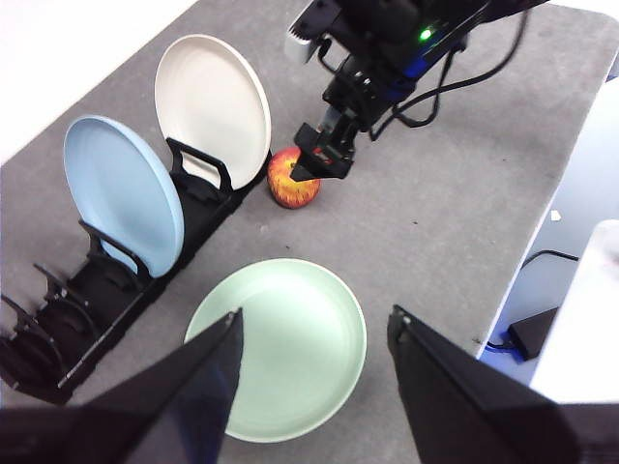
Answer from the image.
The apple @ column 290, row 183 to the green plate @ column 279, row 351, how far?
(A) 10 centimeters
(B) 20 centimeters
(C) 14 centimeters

B

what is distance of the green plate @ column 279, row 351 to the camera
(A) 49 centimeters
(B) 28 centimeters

A

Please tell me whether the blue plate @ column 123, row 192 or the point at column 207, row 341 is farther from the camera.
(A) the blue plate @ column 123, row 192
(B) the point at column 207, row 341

A

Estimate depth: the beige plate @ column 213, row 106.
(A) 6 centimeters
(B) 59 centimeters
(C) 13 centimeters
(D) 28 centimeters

B

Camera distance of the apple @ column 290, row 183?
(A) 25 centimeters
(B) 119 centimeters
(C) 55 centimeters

C

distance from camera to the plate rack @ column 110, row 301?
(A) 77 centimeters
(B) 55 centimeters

B

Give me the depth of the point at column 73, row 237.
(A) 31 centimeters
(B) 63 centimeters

B

